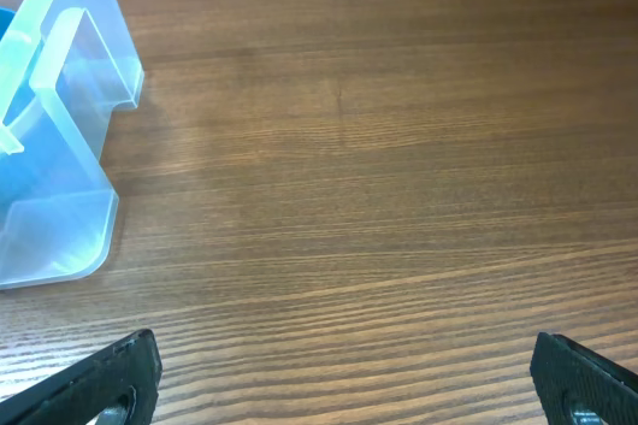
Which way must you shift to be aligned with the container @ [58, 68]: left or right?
left
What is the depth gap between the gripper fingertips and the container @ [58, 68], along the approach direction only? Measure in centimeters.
17.4 cm
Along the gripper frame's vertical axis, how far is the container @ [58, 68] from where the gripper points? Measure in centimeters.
5.1 cm up
